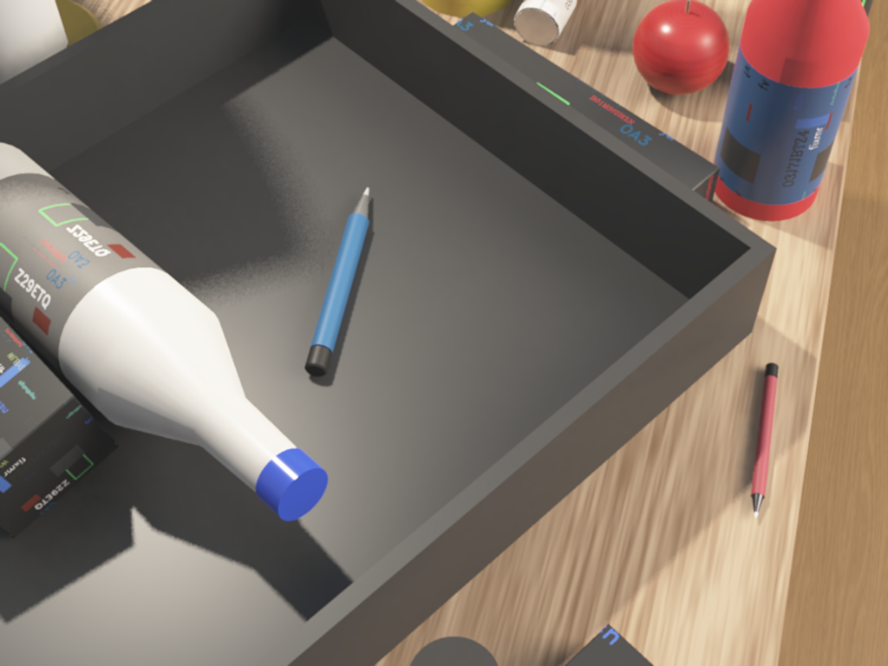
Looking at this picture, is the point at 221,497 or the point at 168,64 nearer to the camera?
the point at 221,497

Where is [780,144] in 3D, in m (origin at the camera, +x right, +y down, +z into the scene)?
(0.193, -0.109, 0.737)

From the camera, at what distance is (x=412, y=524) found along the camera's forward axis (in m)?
0.666

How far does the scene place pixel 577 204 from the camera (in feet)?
2.566

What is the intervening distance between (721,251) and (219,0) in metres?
0.370

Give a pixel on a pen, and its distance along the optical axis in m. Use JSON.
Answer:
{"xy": [764, 436], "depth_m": 0.689}

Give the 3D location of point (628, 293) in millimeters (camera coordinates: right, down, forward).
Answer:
(108, -23, 754)

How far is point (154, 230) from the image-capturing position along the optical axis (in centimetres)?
78.9

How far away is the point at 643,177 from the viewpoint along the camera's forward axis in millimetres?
715

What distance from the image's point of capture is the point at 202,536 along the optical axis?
66.4cm

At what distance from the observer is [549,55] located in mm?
883

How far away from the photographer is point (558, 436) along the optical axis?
614 millimetres

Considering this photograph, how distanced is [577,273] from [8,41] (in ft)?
1.252

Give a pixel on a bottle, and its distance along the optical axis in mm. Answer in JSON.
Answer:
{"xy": [134, 336], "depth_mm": 627}

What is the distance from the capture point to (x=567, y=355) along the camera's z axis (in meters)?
0.728

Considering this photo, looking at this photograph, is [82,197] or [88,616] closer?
[88,616]

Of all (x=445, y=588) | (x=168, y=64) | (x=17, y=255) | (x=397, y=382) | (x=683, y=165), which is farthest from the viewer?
(x=168, y=64)

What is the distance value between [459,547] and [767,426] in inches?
7.67

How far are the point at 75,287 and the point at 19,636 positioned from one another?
17.5 cm
